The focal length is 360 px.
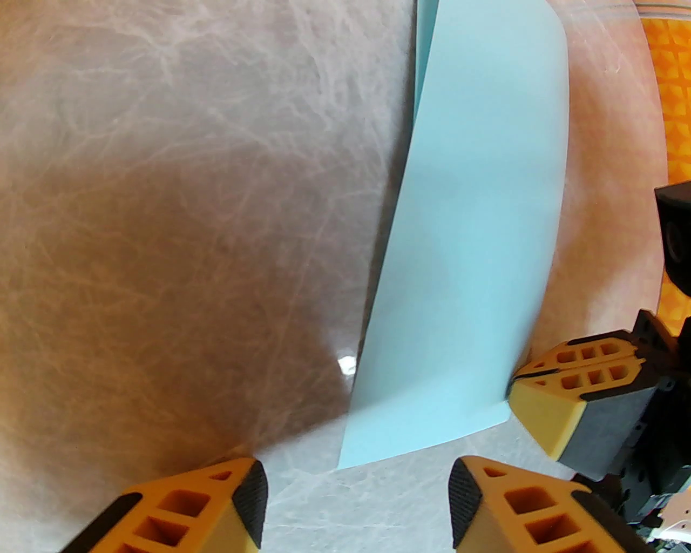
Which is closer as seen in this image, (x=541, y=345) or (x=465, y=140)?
(x=465, y=140)

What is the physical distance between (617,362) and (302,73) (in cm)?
16.3

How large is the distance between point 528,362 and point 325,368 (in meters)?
0.117

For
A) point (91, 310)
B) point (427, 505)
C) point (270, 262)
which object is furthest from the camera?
point (427, 505)

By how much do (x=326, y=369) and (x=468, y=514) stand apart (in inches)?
2.15

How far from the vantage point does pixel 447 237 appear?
0.110 m

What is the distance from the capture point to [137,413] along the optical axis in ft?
0.235

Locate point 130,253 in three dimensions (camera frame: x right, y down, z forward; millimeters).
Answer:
(-45, -7, 65)

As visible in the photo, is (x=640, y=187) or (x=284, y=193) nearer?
(x=284, y=193)

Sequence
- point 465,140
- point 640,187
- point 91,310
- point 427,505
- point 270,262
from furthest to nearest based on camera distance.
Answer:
point 640,187 → point 427,505 → point 465,140 → point 270,262 → point 91,310

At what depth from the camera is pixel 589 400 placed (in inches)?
4.41

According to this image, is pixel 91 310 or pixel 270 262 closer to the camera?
pixel 91 310

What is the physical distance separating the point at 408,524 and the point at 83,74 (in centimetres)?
20.0

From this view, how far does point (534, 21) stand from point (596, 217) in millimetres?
123

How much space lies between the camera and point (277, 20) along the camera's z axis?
0.223 ft

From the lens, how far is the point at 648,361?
0.112 metres

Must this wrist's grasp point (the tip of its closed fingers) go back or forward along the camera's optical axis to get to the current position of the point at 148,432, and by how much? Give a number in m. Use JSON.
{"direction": "back", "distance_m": 0.018}

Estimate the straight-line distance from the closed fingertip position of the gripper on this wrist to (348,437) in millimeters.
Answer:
17

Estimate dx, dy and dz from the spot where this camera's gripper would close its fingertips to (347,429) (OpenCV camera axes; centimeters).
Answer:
(0.6, -0.2, 1.5)

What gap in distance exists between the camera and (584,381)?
4.88 inches

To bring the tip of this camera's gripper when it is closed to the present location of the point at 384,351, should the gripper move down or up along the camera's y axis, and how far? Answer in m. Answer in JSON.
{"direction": "up", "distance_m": 0.027}

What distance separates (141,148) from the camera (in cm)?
6.1

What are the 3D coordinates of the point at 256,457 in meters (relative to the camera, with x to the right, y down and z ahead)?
(-0.025, 0.047, 0.092)

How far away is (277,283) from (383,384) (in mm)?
48

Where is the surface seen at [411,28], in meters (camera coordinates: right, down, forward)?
(0.020, -0.079, 0.087)

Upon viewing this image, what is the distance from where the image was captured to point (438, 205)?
0.347 ft

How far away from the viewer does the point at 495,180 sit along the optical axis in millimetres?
118
